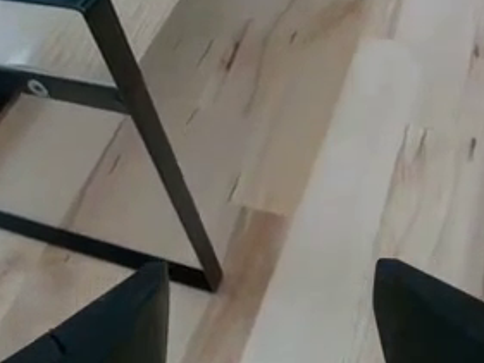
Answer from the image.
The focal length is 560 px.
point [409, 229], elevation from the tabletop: 0 centimetres
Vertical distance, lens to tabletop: 26 centimetres
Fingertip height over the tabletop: 16 centimetres
